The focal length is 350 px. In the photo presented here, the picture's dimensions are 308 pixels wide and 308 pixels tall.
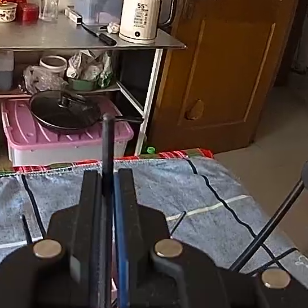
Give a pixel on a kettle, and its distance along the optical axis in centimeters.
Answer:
[143,10], 119.0 centimeters

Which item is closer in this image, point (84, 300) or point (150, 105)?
point (84, 300)

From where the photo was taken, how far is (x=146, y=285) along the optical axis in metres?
0.079

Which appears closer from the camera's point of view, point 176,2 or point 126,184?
point 126,184

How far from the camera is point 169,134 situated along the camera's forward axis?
1.777m

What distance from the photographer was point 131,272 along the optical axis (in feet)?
0.260

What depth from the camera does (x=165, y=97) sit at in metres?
1.615

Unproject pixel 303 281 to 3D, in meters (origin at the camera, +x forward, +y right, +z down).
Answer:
(0.503, 0.244, 0.213)

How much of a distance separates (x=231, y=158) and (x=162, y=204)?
1.536 m

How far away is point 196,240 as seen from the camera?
55.0 cm

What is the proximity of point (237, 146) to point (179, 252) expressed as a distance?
84.09 inches

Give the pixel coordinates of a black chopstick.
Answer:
(106,142)

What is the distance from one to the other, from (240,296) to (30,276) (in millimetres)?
49

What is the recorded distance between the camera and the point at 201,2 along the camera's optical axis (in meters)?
1.401

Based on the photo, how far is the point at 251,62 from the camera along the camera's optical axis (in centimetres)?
179.4

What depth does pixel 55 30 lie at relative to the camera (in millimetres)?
1248

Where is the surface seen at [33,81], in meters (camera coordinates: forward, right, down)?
(1.440, -0.531, -0.309)

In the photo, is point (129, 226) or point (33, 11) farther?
point (33, 11)

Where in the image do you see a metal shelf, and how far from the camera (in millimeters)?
(26, 40), 1105 millimeters

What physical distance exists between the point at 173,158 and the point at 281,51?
148.5 cm
